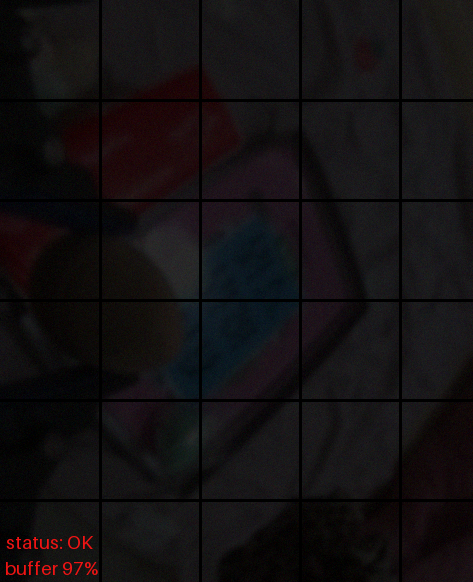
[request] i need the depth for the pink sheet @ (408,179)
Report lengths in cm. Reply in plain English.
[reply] 50.3 centimetres or so.
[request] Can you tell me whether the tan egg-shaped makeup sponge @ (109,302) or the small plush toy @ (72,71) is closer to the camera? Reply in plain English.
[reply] The nearer one is the tan egg-shaped makeup sponge.
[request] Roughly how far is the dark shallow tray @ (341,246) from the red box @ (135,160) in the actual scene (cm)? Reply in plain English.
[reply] It comes to 27.3 centimetres.
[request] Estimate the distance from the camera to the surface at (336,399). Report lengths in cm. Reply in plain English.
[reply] I'd say 45.8 centimetres.
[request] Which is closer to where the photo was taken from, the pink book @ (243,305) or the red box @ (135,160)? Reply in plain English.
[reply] The red box is nearer.
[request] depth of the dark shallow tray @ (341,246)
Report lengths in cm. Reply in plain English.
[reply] About 42.1 centimetres.
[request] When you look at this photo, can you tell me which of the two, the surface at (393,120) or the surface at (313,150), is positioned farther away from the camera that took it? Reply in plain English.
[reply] The surface at (393,120) lies farther out.
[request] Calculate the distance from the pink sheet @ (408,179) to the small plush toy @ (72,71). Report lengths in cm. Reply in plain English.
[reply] Roughly 45.6 centimetres.
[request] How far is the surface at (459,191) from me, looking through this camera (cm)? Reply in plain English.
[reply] The depth is 60.4 centimetres.
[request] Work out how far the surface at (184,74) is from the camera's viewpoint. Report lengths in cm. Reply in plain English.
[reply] Close to 22.3 centimetres.
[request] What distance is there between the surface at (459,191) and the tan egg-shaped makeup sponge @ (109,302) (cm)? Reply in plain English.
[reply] Around 69.4 centimetres, point to point.
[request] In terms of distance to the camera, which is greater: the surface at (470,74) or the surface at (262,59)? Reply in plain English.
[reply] It's the surface at (470,74).
